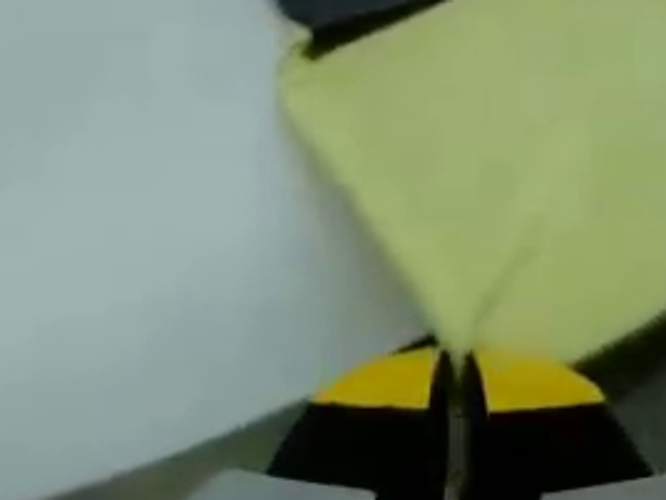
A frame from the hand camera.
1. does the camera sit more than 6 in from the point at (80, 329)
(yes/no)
yes
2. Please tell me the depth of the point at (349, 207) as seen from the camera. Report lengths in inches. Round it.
11 in
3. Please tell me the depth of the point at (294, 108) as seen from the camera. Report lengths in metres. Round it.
0.29 m
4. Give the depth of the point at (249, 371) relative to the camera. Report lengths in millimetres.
261 mm
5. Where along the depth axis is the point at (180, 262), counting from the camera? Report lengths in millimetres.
276 mm
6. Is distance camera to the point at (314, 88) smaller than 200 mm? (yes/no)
no
